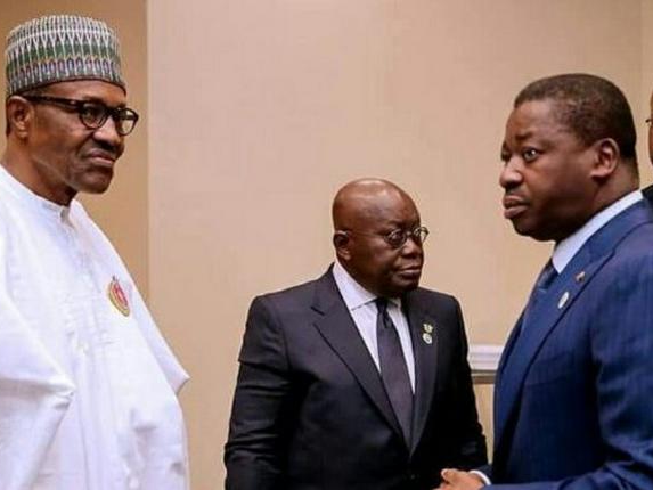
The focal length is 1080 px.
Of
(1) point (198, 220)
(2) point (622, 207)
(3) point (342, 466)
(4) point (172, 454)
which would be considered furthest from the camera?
(1) point (198, 220)

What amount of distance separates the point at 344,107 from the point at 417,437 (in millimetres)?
1438

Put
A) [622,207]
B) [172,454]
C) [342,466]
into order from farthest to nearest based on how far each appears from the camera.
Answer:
[342,466]
[172,454]
[622,207]

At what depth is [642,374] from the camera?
4.55 feet

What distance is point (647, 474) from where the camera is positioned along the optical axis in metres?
1.38

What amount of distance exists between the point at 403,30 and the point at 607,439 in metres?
2.38

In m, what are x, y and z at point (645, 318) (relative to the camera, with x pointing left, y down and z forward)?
(-0.42, 0.10, 1.40)

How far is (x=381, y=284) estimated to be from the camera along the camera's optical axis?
2.54 metres

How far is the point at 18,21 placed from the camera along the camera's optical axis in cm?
393

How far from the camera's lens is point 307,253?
3.51m

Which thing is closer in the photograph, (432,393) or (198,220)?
(432,393)

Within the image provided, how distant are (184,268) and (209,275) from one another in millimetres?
83

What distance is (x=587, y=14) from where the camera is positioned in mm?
3756

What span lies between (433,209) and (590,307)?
6.97ft

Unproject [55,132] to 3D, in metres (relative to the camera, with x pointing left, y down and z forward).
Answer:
(0.49, -0.20, 1.95)

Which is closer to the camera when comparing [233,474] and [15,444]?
[15,444]

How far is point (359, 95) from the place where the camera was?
11.6 ft

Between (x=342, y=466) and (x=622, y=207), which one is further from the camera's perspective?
(x=342, y=466)

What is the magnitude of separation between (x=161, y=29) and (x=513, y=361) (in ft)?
7.03

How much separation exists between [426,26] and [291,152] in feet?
2.08

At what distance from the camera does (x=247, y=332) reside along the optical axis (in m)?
2.58

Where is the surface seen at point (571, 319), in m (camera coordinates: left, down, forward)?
(-0.35, 0.11, 1.52)

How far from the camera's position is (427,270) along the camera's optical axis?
3.61 metres
